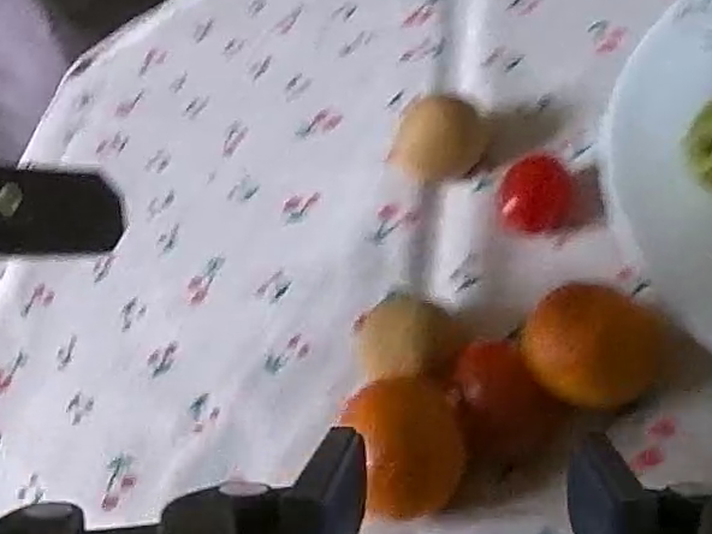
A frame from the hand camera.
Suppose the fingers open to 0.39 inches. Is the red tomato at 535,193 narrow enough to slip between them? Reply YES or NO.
NO

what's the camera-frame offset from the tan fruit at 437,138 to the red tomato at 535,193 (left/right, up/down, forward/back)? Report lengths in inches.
Right 1.1 inches / down 0.7 inches / back 0.9 inches

